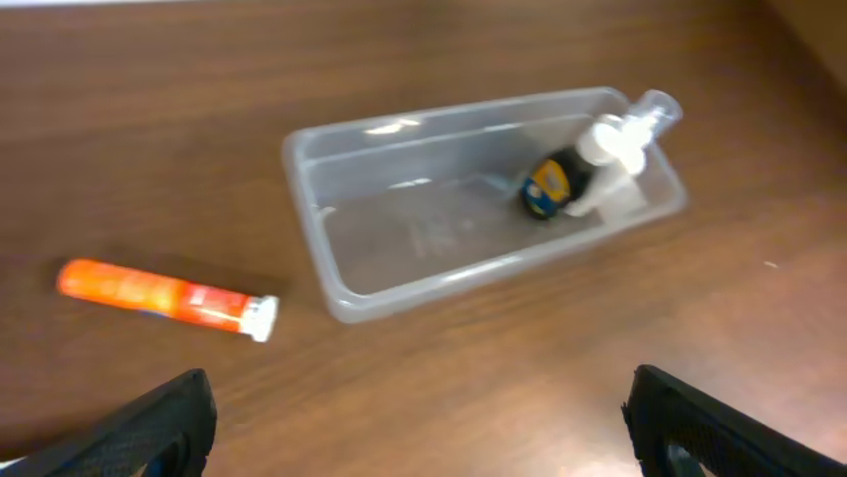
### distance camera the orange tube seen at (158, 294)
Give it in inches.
11.8 inches, roughly.

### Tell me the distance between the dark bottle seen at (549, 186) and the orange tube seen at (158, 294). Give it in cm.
Close to 33.5 centimeters.

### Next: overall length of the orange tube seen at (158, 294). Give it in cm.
Roughly 14.8 centimeters.

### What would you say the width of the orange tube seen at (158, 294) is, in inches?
My estimate is 1.1 inches.

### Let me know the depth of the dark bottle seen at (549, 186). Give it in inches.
15.9 inches.

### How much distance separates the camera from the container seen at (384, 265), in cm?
The depth is 38.1 centimeters.

